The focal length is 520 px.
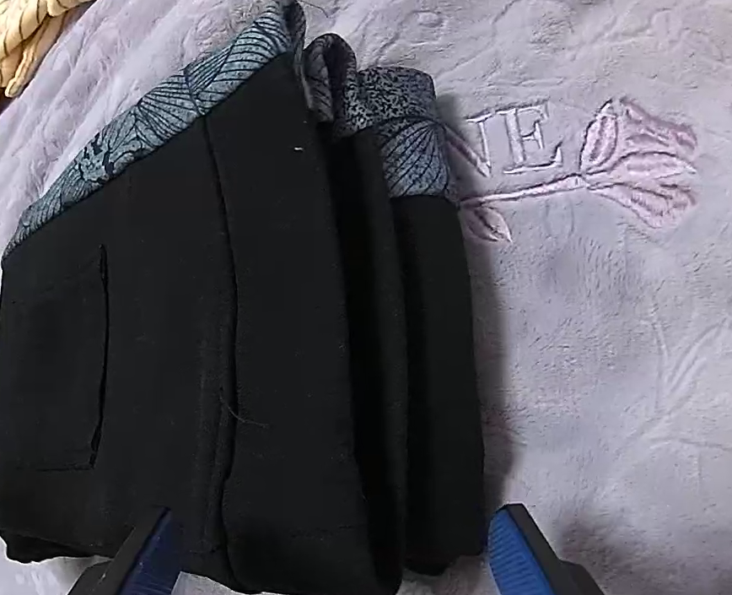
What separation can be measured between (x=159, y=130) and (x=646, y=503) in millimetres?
217

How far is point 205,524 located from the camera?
0.135 m

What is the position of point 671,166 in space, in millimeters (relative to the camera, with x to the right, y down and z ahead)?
(103, -48, 151)

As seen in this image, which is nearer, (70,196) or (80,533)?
(80,533)

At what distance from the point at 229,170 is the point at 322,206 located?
42 millimetres

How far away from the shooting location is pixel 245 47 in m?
0.159

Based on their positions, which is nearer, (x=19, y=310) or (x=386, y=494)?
(x=386, y=494)

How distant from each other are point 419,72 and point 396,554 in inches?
6.47

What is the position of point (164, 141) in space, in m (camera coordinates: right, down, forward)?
(-0.078, -0.064, 0.189)

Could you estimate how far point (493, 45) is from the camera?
0.605 feet

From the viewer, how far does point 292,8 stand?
0.163 m

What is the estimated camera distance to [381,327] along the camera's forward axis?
142mm

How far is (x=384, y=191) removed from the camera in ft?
0.511

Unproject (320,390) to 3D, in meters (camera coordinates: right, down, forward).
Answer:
(-0.012, 0.024, 0.134)

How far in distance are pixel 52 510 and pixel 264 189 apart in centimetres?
18.1

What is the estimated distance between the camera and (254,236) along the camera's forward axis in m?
0.158

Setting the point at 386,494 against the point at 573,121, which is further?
the point at 573,121

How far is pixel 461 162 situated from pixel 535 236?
0.133 feet

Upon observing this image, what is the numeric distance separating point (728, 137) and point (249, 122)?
162 millimetres

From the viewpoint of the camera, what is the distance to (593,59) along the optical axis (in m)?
0.167

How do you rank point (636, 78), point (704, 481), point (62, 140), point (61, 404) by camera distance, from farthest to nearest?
1. point (62, 140)
2. point (61, 404)
3. point (636, 78)
4. point (704, 481)

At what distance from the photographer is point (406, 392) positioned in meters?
0.138

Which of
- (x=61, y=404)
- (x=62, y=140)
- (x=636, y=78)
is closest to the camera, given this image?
(x=636, y=78)
